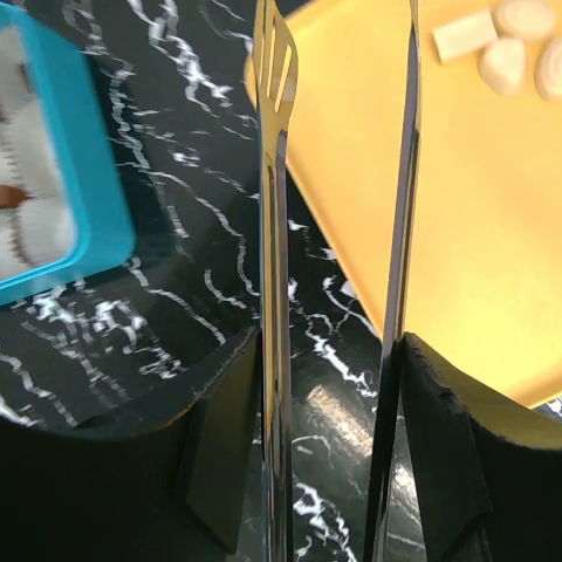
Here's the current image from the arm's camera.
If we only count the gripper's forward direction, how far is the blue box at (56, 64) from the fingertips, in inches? 9.4in.
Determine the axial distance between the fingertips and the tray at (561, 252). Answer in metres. 0.126m.
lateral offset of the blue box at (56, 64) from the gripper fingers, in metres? Left by 0.196m.
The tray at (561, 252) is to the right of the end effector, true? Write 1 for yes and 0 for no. 1
